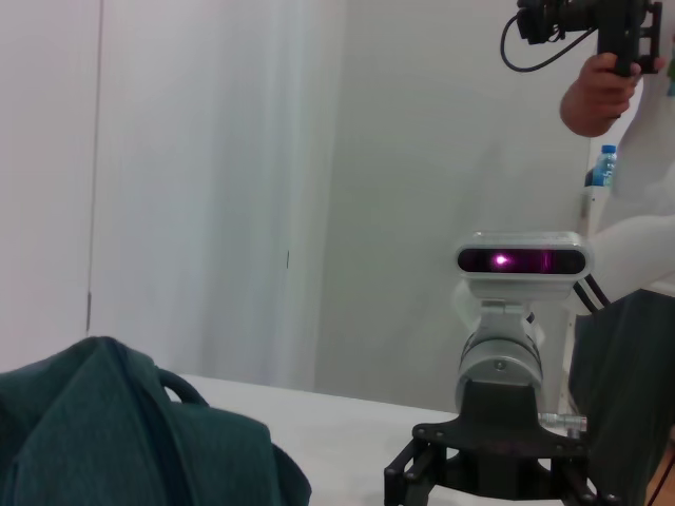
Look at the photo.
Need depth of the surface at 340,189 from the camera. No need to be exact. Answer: 1.8 meters
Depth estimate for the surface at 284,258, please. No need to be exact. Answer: 1.4 meters
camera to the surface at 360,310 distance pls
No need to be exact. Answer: 1.8 meters
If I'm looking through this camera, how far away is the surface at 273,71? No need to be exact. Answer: 1.2 meters
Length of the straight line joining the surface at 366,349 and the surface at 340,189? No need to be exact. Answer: 0.5 meters
